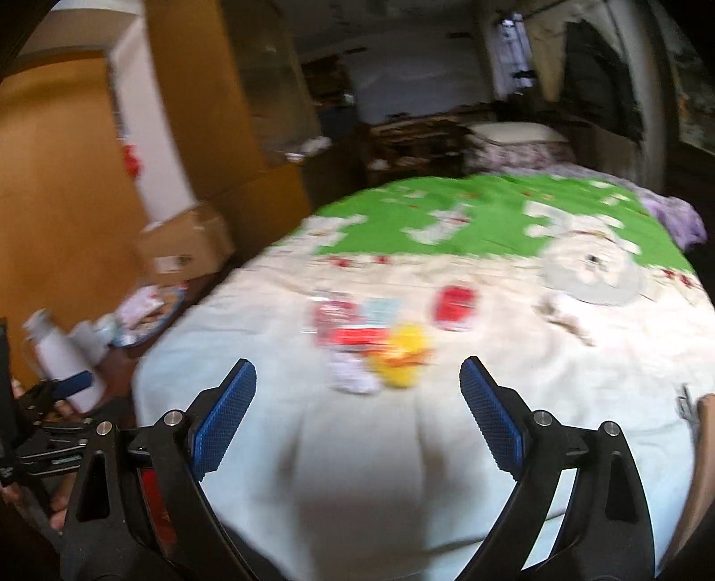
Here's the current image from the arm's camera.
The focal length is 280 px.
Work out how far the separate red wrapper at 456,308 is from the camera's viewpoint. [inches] Maybe 10.3 in.
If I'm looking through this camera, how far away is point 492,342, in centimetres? Depth: 24.3 cm.
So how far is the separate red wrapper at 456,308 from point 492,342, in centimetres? 5.1 cm or so.
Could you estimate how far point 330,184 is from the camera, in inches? I'd say 53.6 in.
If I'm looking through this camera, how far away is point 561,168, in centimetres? Its depth is about 137.0 cm.
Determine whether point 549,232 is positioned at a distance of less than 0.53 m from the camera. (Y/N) Y.
